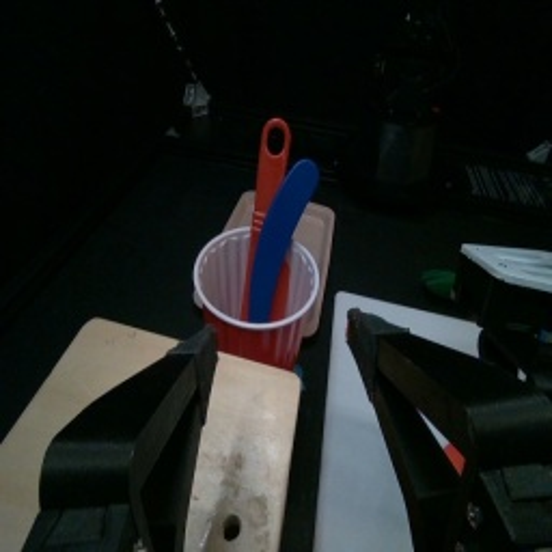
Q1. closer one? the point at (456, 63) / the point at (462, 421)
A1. The point at (462, 421).

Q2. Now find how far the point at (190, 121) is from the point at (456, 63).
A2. 535 millimetres.

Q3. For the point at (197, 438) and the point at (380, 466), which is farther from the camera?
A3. The point at (380, 466).

